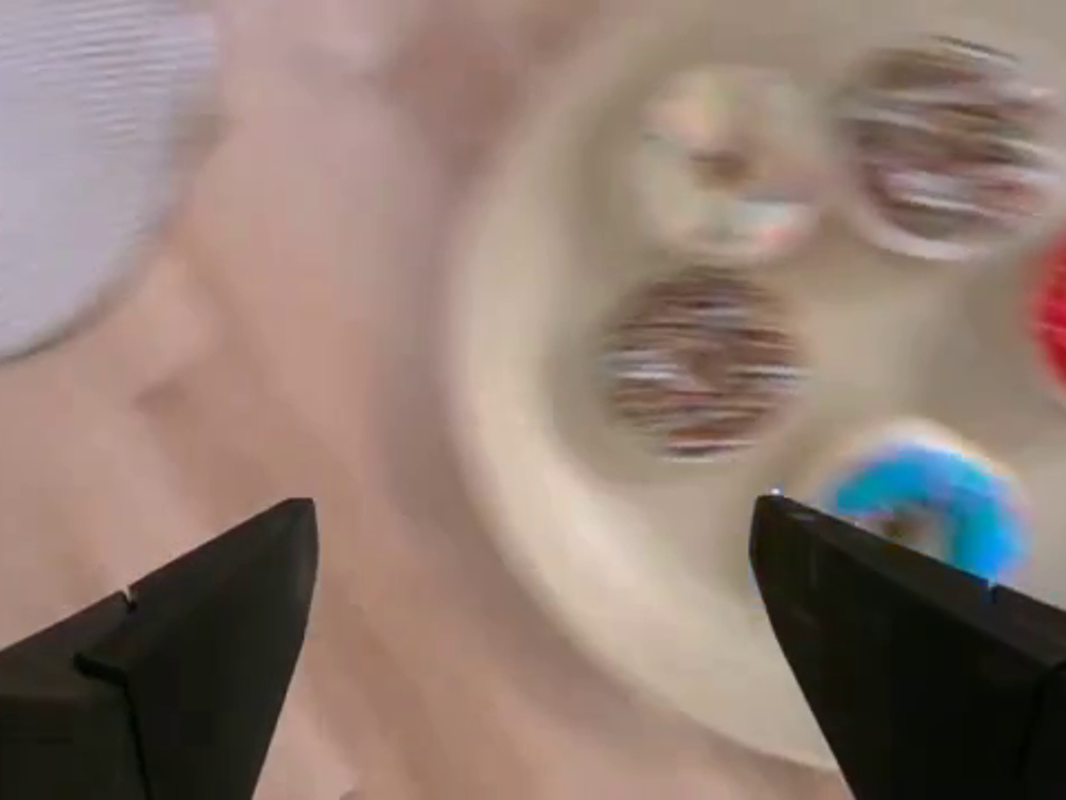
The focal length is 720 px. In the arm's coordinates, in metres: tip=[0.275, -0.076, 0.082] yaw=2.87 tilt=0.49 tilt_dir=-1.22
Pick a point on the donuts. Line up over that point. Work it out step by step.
Donuts: at (702, 358)
Where the gripper would land: (621, 480)
Gap right in the picture ~ 0.023 m
Gap up in the picture ~ 0.032 m
Picture right, in the arm's axes = (cos(yaw), sin(yaw)) = (cos(2.87), sin(2.87)) = (-0.963, 0.268)
Picture up, in the arm's axes = (-sin(yaw), cos(yaw)) = (-0.268, -0.963)
Move = gap right * picture right + gap up * picture up = 0.023 * (-0.963, 0.268) + 0.032 * (-0.268, -0.963) = (-0.031, -0.025) m
Goal = tip + move = (0.275, -0.076) + (-0.031, -0.025) = (0.244, -0.101) m
Length of the move = sqrt((-0.031)**2 + (-0.025)**2) = 0.040 m
Lined up before moving (within 0.02 m)? 0.040 >= 0.02, so no
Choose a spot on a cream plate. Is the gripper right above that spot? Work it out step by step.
Cream plate: at (542, 456)
Where the gripper would land: (621, 480)
Gap right in the picture ~ -0.021 m
Gap up in the picture ~ 0.007 m
Picture right, in the arm's axes = (cos(yaw), sin(yaw)) = (cos(2.87), sin(2.87)) = (-0.963, 0.268)
Picture up, in the arm's axes = (-sin(yaw), cos(yaw)) = (-0.268, -0.963)
Move = gap right * picture right + gap up * picture up = -0.021 * (-0.963, 0.268) + 0.007 * (-0.268, -0.963) = (0.018, -0.012) m
Goal = tip + move = (0.275, -0.076) + (0.018, -0.012) = (0.293, -0.088) m
Length of the move = sqrt(0.018**2 + (-0.012)**2) = 0.022 m
Lined up (within 0.02 m)? 0.022 >= 0.02, so no
